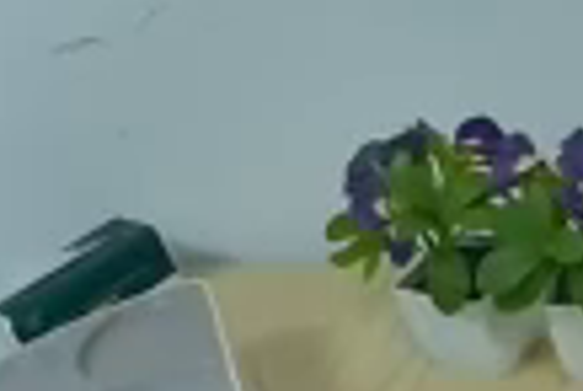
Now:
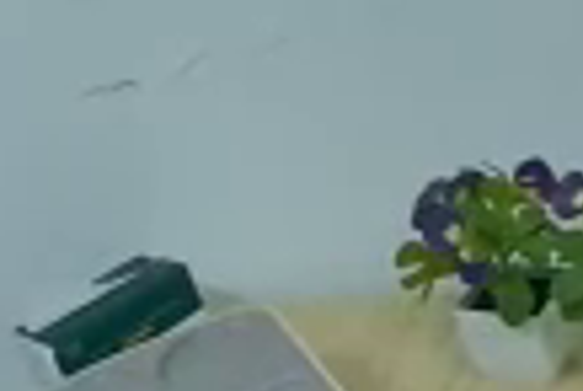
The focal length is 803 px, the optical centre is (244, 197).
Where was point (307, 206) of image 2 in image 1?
[278, 163]
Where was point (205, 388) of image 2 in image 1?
[122, 374]
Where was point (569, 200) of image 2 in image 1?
[511, 168]
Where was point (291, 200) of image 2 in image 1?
[261, 157]
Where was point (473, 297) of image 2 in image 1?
[409, 277]
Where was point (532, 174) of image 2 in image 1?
[477, 135]
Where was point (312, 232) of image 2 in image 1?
[286, 191]
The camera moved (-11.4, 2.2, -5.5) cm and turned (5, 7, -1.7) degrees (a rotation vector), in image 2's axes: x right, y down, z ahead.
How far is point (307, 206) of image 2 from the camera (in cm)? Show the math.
In image 1: (278, 163)
Lens distortion: small
With the camera's turn undone = (278, 163) rotated by (-5, -7, 1.7) degrees = (180, 233)
Shift in x = 180 - 307 = -127 px
Pixels from centre = 180 - 244 = -64 px
Depth = (focal length · move right - pixels from centre · move ahead) / shift = (803 · (-11.4) - (-64) · (-5.5)) / (-127) = (-9154.2 - 352) / (-127) = -9506.2 / (-127) = 74.9 cm
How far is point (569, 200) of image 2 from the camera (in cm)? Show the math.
In image 1: (511, 168)
Lens distortion: too large to triangulate
Depth by eye ≈ 48.3 cm
